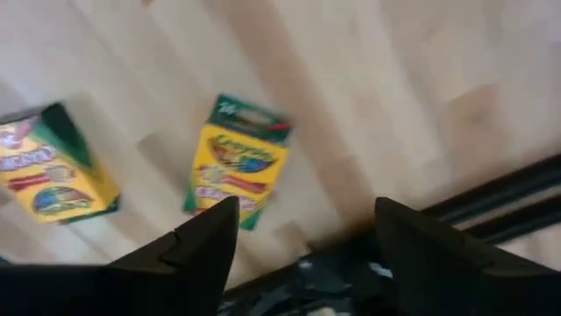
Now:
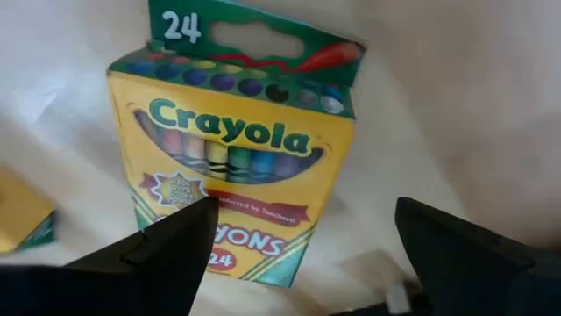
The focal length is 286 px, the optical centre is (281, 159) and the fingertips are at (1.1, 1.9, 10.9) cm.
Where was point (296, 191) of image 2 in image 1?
[263, 177]
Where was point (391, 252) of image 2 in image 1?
[300, 224]
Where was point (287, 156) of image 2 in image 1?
[262, 161]
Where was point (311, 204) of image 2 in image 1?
[268, 183]
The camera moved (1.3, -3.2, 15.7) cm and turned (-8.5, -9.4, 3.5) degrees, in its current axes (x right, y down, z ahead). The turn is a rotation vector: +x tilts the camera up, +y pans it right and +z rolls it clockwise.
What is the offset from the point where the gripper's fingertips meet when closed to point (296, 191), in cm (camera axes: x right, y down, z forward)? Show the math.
In image 1: (263, 177)
Lens distortion: small
Without the rotation = (263, 177) rotated by (8.5, 9.4, -3.5) degrees = (310, 134)
Disparity in y = 134 − 191 = -57 px
Pixels from centre = 134 − 159 = -25 px
Depth = (focal length × move down − pixels from centre × move ahead) / disparity = (286 × (-3.2) − (-25) × 15.7) / (-57) = (-915.2 − (-392.5)) / (-57) = -522.7 / (-57) = 9.2 cm
Right of the camera = (x − centre x) × depth / focal length = (296 − 281) × 9.2 / 286 = 0.5 cm
Down from the camera = (y − centre y) × depth / focal length = (191 − 159) × 9.2 / 286 = 1.0 cm
Offset = (right, down, depth) − fingertips = (0.5, 1.0, 9.2) − (1.1, 1.9, 10.9) = (-0.6, -0.9, -1.7) cm
Would the fingertips close on that exact spot? maybe
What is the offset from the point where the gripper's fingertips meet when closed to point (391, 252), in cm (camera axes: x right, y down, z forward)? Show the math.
In image 1: (300, 224)
Lens distortion: small
Without the rotation = (300, 224) rotated by (8.5, 9.4, -3.5) degrees = (350, 179)
Disparity in y = 179 − 252 = -73 px
Pixels from centre = 179 − 159 = 20 px
Depth = (focal length × move down − pixels from centre × move ahead) / disparity = (286 × (-3.2) − 20 × 15.7) / (-73) = (-915.2 − 314) / (-73) = -1229.2 / (-73) = 16.8 cm
Right of the camera = (x − centre x) × depth / focal length = (391 − 281) × 16.8 / 286 = 6.5 cm
Down from the camera = (y − centre y) × depth / focal length = (252 − 159) × 16.8 / 286 = 5.5 cm
Offset = (right, down, depth) − fingertips = (6.5, 5.5, 16.8) − (1.1, 1.9, 10.9) = (5.4, 3.6, 5.9) cm
Would the fingertips close on that exact spot? no
